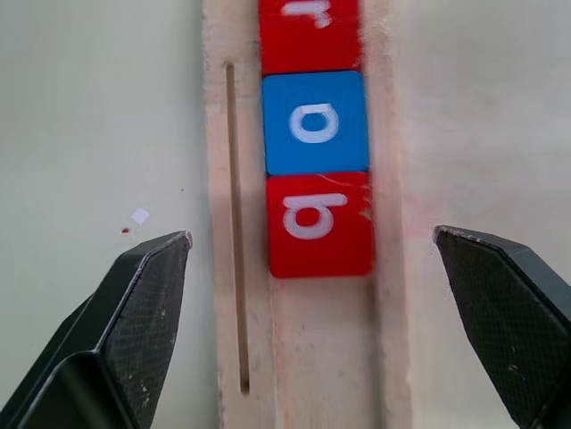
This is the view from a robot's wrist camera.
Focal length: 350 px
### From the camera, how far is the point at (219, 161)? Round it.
Depth: 11cm.

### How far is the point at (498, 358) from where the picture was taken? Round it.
7cm from the camera.

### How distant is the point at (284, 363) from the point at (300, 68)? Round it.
Approximately 9cm.

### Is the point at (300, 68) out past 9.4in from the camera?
Nope

